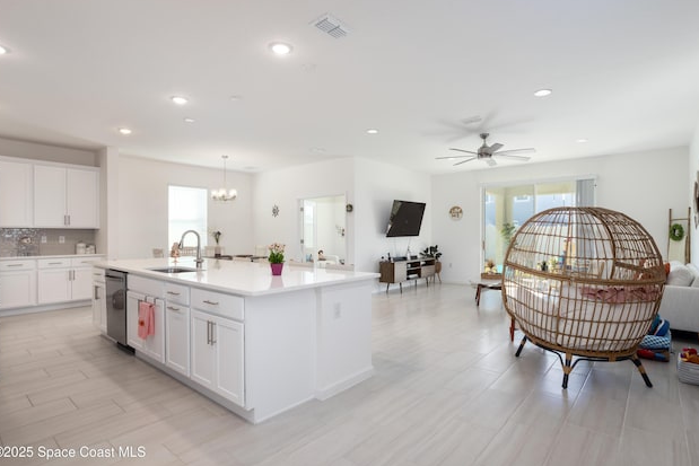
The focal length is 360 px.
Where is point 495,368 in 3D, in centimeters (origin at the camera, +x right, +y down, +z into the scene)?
(133, 124, 329)

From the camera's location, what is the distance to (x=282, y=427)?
2.32 metres

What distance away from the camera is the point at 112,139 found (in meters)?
5.76

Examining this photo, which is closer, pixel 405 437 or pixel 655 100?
pixel 405 437

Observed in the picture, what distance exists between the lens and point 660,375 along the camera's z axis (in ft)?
10.2

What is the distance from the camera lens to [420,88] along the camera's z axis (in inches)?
146

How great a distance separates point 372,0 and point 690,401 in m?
3.61

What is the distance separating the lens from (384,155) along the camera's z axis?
6.94 metres

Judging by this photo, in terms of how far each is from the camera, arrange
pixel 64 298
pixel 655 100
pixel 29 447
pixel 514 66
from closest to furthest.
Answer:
pixel 29 447, pixel 514 66, pixel 655 100, pixel 64 298

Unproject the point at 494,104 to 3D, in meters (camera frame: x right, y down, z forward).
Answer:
(1.66, -1.48, 4.13)

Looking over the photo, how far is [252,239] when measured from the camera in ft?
29.9

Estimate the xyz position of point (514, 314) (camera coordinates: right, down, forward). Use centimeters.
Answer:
(161, 79, 350)

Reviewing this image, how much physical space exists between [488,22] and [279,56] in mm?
1659

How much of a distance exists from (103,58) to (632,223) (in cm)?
468

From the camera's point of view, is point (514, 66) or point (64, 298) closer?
point (514, 66)

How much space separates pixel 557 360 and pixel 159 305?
3.74 metres

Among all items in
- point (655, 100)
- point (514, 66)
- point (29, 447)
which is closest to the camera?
point (29, 447)

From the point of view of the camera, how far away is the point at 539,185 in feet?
25.4

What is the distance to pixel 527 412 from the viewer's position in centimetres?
248

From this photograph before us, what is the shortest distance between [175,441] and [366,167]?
5.89 m

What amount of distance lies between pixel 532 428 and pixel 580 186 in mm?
6346

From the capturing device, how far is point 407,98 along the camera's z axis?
13.1 feet

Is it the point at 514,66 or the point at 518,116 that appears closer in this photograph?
the point at 514,66
